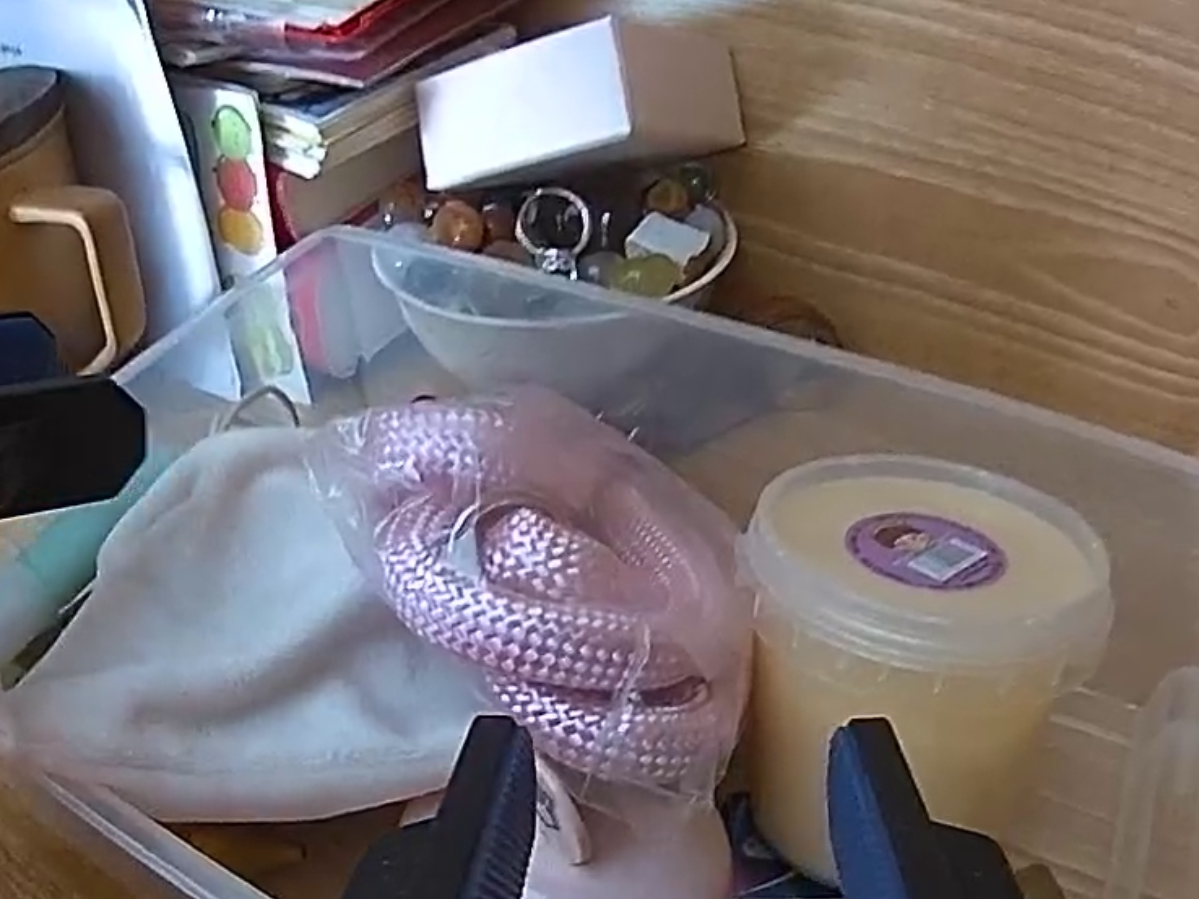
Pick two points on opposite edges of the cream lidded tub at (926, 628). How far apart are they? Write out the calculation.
Real span: about 5.8 cm
Edge pixels: (756, 668), (1099, 663)
Span in pixels = sqrt((1099 - 756)^2 + (668 - 663)^2) = 343 px
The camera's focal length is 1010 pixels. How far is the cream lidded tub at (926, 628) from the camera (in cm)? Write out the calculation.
Distance from the camera = focal length * real span / span in pixels = 1010 * 5.8 / 343 = 17.1 cm
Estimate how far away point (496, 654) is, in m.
0.143
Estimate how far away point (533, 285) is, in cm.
23.9
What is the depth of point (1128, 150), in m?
0.259
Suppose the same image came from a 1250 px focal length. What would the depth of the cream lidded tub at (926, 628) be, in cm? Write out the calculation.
Distance from the camera = focal length * real span / span in pixels = 1250 * 5.8 / 343 = 21.1 cm
